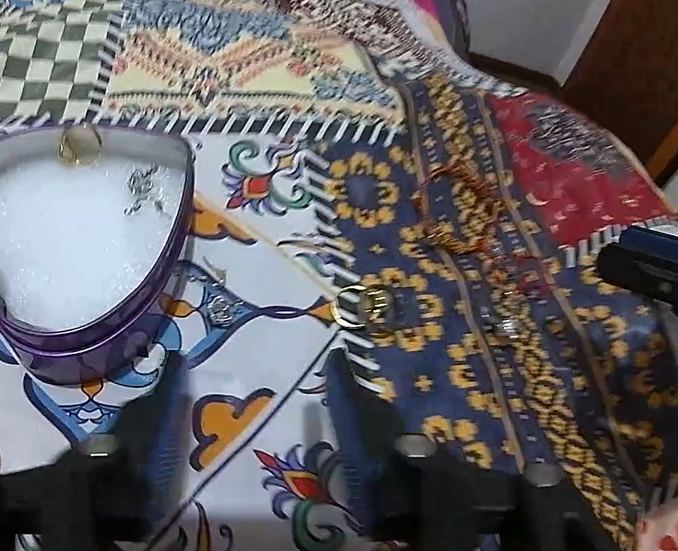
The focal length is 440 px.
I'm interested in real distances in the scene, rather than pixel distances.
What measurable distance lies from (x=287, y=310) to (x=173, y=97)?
130 millimetres

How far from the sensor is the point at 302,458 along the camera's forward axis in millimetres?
141

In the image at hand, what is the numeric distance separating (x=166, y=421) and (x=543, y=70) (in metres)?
2.420

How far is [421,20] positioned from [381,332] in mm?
618

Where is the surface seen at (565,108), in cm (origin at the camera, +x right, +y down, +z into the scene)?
(21.6, -14.7, 34.3)

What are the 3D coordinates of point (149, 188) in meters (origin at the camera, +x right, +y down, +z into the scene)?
(-0.071, -0.033, 0.152)

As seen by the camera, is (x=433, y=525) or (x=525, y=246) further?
(x=525, y=246)

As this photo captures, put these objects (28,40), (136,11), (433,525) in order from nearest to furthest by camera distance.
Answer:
(433,525) < (28,40) < (136,11)

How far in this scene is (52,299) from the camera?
0.371ft

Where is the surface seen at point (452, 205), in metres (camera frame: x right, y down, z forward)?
(0.069, -0.041, 0.254)

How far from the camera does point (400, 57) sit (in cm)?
48.4

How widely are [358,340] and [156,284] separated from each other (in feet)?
0.279

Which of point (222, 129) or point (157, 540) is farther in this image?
point (222, 129)

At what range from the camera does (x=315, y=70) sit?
248 mm

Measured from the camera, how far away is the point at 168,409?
3.59 inches

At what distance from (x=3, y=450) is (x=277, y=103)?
205 mm

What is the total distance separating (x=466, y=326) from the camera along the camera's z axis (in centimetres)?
20.3

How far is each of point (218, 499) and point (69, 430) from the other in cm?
5.1

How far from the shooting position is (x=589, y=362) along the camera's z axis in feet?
0.673

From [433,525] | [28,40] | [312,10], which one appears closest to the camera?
[433,525]

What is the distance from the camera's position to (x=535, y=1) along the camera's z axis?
5.071 ft

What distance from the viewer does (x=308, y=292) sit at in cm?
18.2
